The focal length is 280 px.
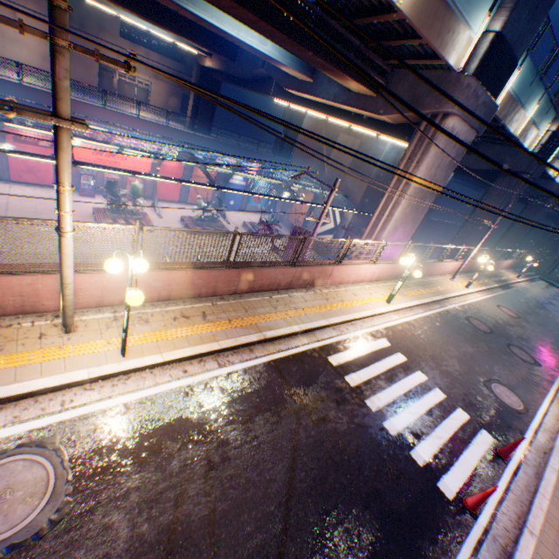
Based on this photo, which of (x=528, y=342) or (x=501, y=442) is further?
(x=528, y=342)

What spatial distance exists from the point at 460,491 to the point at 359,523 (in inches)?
113

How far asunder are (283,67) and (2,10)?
35314mm

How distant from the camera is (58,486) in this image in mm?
4043

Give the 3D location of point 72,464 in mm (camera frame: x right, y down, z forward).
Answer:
(-3195, 2845, 4305)

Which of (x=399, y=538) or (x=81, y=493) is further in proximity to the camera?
(x=399, y=538)

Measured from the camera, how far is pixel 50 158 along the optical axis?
471 inches

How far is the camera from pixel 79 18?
32.5 metres

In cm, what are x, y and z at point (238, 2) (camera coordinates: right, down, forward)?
(-139, -931, 938)

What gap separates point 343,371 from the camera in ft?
26.7

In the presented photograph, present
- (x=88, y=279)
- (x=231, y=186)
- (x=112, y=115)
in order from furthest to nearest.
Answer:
(x=231, y=186) > (x=112, y=115) > (x=88, y=279)

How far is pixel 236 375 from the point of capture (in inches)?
265

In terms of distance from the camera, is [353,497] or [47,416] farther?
[353,497]

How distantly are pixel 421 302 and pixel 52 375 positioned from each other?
14353 millimetres

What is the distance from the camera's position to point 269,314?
8875 mm

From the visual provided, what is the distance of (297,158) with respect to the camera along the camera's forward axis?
112ft

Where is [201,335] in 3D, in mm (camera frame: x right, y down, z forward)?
(-1994, 1437, 7129)

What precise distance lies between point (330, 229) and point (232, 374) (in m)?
24.9

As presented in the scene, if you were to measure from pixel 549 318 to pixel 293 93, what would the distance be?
25.1m

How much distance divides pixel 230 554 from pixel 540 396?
1260cm

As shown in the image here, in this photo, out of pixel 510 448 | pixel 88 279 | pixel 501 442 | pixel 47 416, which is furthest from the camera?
pixel 501 442

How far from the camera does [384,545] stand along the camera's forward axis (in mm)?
4816

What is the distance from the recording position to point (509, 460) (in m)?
7.43
